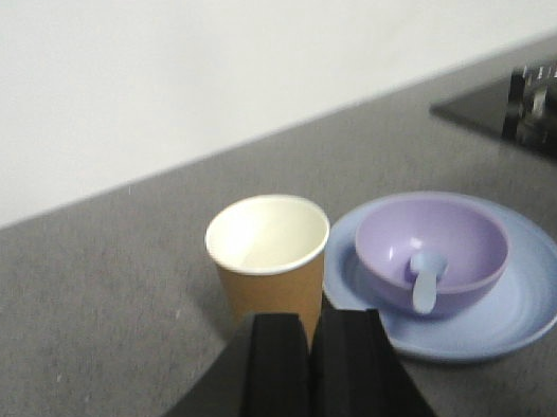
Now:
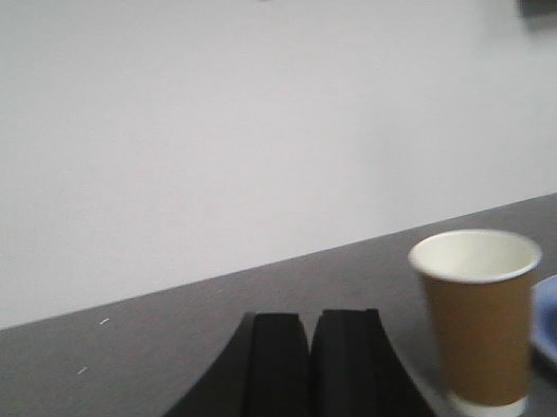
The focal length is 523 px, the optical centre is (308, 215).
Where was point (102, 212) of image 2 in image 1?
out of view
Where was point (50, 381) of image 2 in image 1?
out of view
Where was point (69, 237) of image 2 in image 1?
out of view
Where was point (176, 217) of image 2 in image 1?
out of view
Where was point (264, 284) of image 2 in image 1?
[56, 235]
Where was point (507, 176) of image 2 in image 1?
[318, 86]
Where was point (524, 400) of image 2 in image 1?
hidden
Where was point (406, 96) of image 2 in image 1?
[203, 3]
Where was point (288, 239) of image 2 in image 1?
[82, 176]
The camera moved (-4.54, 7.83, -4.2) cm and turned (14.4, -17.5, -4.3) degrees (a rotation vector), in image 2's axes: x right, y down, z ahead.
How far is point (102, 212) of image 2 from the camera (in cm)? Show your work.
Same point in image 1: out of view, so can't triangulate
Depth by eye ≈ 66.9 cm
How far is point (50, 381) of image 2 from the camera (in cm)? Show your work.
Same point in image 1: out of view, so can't triangulate
Depth by eye ≈ 54.1 cm
